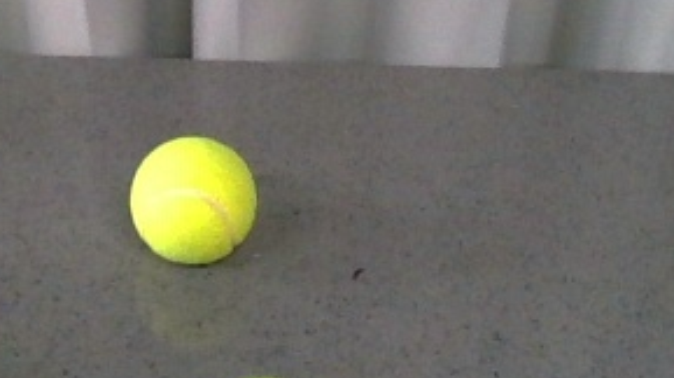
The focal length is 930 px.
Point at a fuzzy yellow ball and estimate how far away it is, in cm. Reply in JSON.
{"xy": [192, 199], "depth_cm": 46.9}
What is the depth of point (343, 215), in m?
0.542
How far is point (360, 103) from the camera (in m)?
0.659
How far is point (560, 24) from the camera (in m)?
0.723
